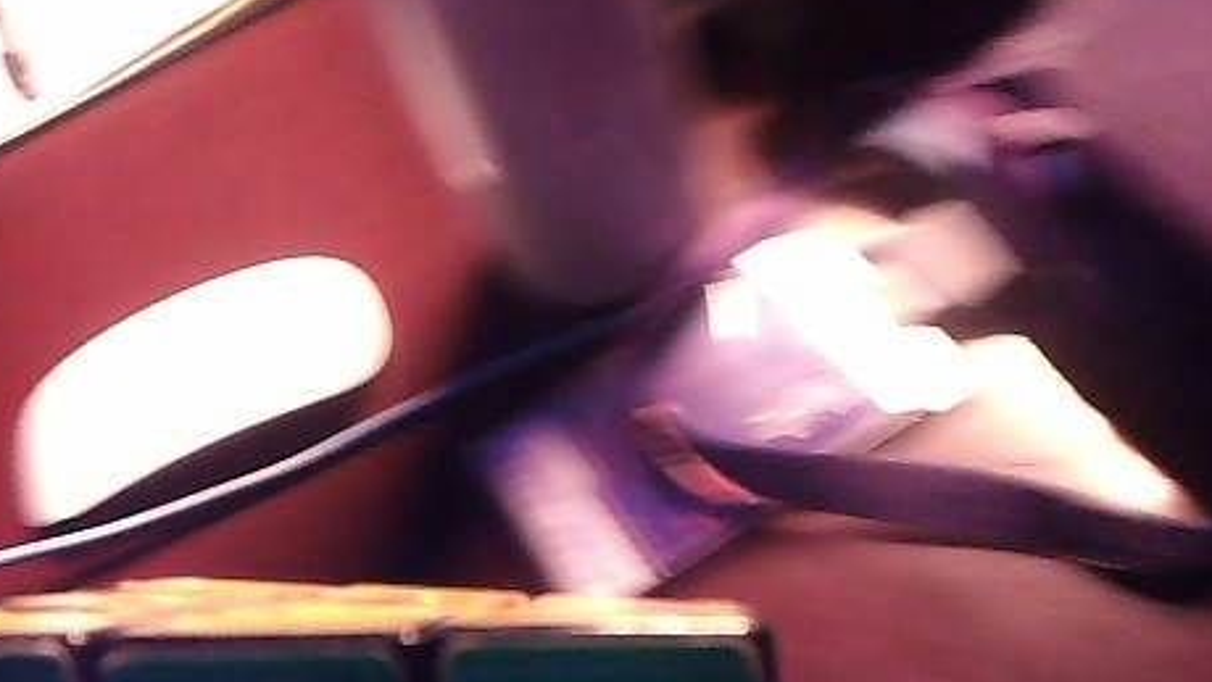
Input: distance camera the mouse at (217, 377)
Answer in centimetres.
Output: Roughly 34.3 cm from the viewpoint.
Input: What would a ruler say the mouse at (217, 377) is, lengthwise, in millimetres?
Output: I make the mouse at (217, 377) about 126 mm.
